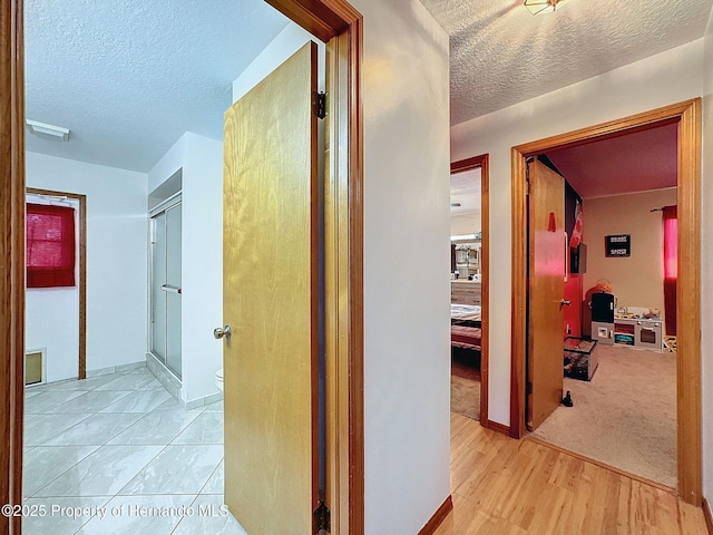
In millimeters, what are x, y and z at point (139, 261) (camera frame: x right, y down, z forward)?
(-2637, -75, 3621)

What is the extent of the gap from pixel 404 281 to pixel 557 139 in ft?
5.26

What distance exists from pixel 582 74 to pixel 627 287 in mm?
4638

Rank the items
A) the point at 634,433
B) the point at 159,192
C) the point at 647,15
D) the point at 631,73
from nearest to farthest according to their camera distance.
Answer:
the point at 647,15
the point at 631,73
the point at 634,433
the point at 159,192

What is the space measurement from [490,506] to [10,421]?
6.23 feet

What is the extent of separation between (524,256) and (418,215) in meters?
1.23

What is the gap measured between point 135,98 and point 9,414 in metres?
2.30

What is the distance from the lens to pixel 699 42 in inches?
59.8

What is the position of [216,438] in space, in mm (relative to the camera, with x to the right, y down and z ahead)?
(-1008, 1233, 2145)

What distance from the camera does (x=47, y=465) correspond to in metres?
1.84

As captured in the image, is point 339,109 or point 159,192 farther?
point 159,192

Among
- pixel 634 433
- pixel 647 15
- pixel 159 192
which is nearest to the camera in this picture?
pixel 647 15

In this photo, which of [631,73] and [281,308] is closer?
[281,308]

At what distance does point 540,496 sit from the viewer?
1587mm

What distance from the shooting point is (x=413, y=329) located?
1297 mm

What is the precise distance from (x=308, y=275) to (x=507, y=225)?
171cm

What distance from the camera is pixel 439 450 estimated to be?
1.46m

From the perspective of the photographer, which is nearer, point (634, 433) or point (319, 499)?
point (319, 499)

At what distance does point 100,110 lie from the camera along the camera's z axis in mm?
2186

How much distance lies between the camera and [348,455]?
3.34ft

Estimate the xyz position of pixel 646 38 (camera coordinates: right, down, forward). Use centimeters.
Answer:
(148, -117, 151)

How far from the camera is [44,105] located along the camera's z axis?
209cm

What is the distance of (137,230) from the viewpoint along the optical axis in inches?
143
